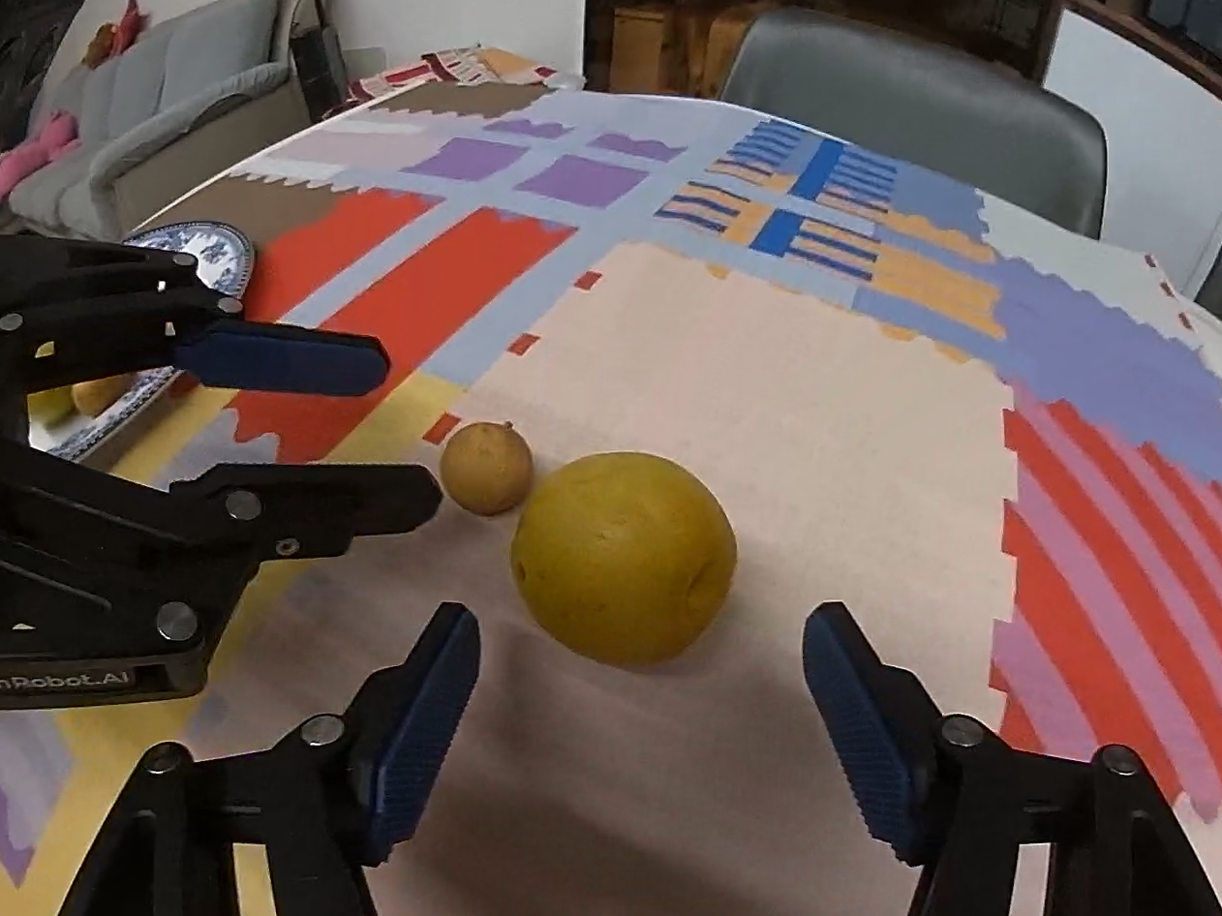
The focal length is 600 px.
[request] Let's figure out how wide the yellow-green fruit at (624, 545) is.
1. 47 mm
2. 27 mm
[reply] 1
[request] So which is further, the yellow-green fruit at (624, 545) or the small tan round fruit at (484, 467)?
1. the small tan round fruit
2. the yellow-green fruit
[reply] 1
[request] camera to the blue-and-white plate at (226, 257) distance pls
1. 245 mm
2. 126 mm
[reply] 1
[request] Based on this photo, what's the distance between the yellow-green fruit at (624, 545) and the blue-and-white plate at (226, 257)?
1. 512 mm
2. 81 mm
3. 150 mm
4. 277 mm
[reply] 4
